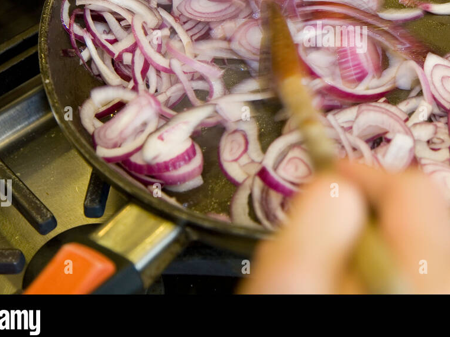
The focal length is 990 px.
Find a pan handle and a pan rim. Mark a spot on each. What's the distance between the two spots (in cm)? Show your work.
Pan handle: at (113, 257), depth ≈ 36.9 cm
Pan rim: at (255, 234), depth ≈ 38.2 cm
Difference across the image ≈ 5.2 cm
Depth difference = 38.2 − 36.9 = 1.3 cm
Total distance = √(difference across the image² + depth difference²) = √(5.2² + 1.3²) = 5.4 cm
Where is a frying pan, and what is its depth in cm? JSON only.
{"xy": [436, 32], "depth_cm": 51.2}
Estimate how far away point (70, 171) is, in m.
0.486
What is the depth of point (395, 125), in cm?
45.4
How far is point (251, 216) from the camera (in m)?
0.435
